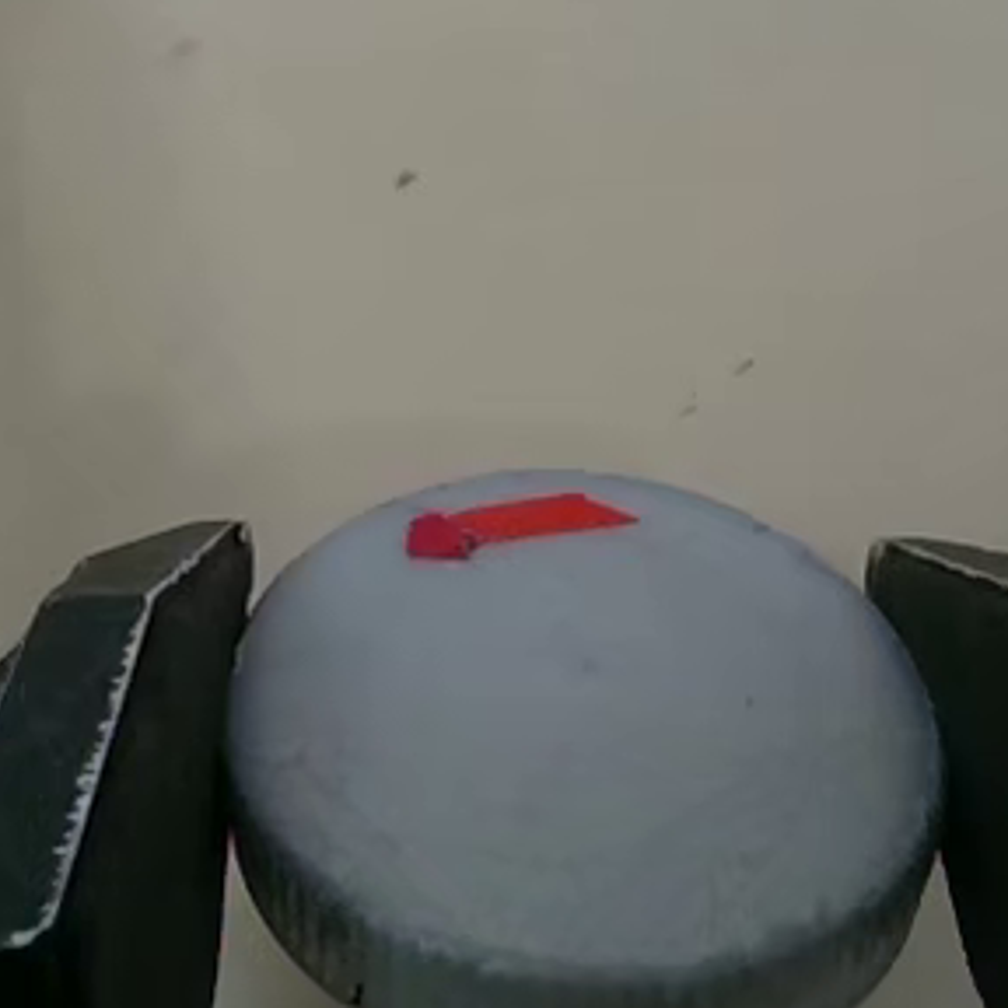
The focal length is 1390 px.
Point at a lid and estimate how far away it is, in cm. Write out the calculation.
Location: (579, 754)
Edge pixels: (232, 777), (943, 777)
Apparent span = 943 − 232 = 711 px
Physical span ≈ 4.4 cm
Depth = focal length × physical span / apparent span = 1390 × 4.4 / 711 = 8.6 cm
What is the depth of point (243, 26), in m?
0.178
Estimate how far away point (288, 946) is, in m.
0.081
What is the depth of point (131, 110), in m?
0.170
